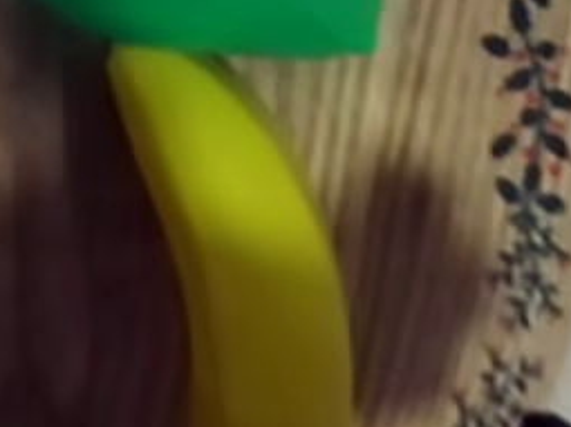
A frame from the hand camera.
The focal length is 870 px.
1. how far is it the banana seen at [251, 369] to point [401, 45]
roughly 8 centimeters
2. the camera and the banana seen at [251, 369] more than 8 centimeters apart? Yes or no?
yes
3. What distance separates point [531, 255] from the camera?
roughly 20 centimeters
